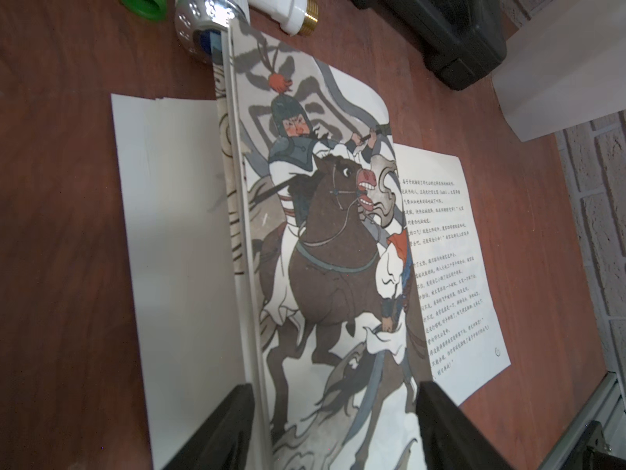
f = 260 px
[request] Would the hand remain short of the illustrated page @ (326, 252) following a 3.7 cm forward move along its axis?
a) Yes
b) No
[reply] a)
